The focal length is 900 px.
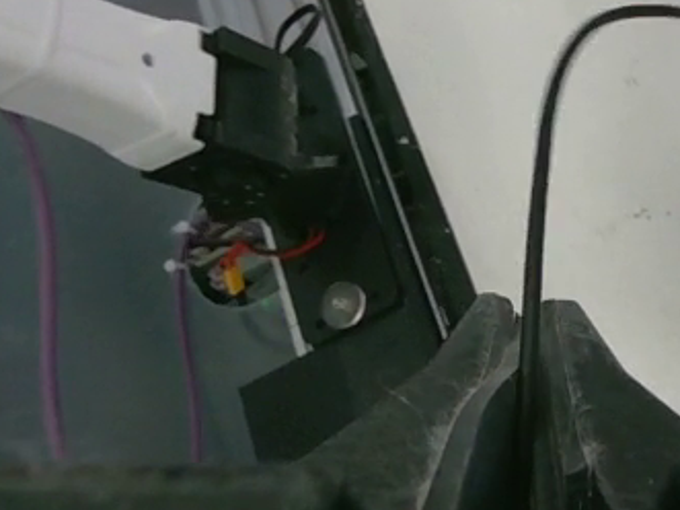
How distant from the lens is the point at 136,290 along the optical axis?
0.663m

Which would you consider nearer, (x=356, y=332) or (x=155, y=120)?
(x=155, y=120)

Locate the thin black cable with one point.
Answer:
(549, 118)

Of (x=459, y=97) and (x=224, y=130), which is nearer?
(x=224, y=130)

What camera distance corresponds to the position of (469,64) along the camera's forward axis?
57.1 cm

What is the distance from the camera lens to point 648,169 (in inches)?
19.36

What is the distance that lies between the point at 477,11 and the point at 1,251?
405mm

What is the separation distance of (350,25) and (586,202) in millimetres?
224

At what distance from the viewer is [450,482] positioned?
2.91 inches

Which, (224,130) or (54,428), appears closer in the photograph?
(224,130)

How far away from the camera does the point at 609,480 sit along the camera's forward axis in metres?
0.069

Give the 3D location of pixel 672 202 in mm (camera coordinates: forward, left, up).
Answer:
(480, -187, 29)

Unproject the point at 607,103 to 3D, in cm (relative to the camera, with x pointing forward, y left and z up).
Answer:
(51.5, -16.0, 9.1)

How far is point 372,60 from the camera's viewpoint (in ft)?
2.010

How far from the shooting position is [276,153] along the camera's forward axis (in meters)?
0.489

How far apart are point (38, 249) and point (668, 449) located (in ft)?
2.265

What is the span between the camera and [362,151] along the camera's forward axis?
593mm

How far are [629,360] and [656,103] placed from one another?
0.499 feet
